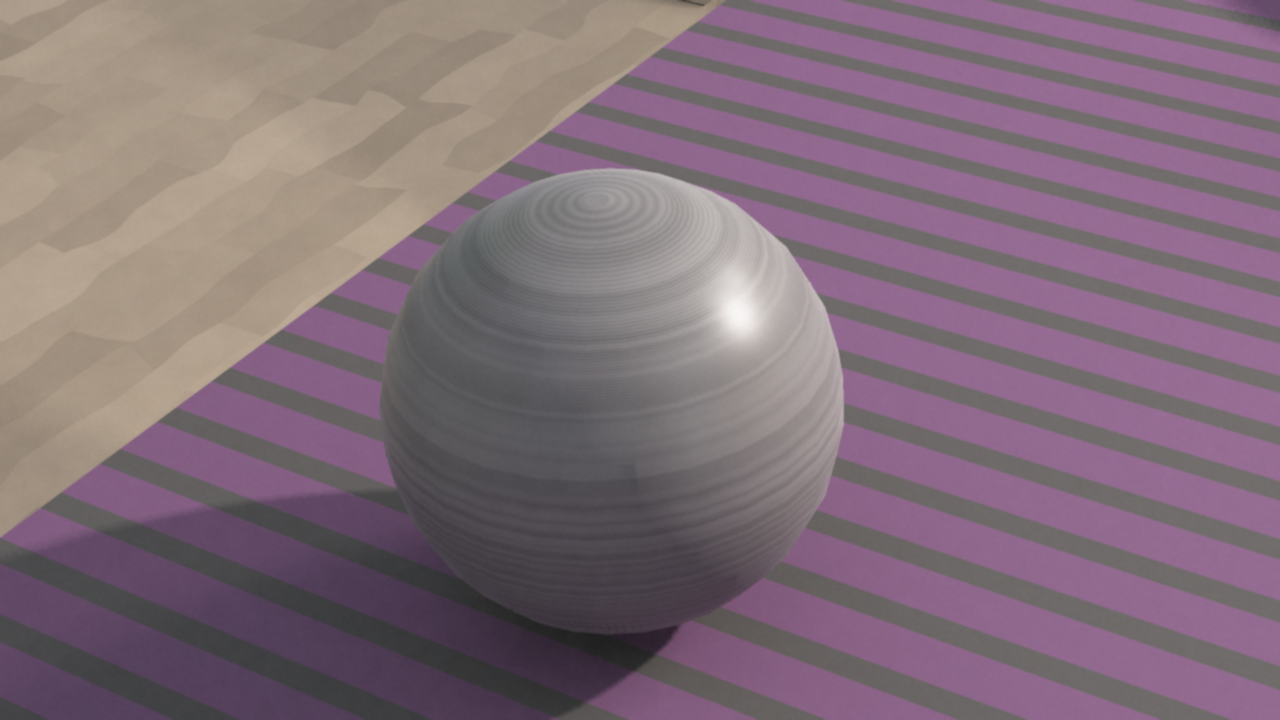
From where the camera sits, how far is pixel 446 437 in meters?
0.34

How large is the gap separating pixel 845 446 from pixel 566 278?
88 millimetres

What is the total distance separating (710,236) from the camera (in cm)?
34.3

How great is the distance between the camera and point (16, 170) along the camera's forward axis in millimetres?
1955

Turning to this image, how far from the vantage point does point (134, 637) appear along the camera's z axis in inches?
14.86

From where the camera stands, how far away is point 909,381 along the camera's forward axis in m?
0.42

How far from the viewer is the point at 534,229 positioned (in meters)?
0.34

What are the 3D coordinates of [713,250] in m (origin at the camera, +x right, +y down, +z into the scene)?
(0.010, -0.015, 0.341)

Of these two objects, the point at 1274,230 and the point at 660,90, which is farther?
the point at 660,90

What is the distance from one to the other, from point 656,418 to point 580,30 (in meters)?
1.80

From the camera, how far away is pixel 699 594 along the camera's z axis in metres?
0.35

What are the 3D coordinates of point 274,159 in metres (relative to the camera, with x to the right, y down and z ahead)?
(-0.282, -0.155, 1.946)

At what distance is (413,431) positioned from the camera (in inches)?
13.55

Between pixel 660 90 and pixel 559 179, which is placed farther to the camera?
pixel 660 90

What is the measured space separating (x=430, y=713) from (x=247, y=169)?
161.1cm

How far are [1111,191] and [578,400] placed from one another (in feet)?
0.57

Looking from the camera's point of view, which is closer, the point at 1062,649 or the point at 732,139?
the point at 1062,649
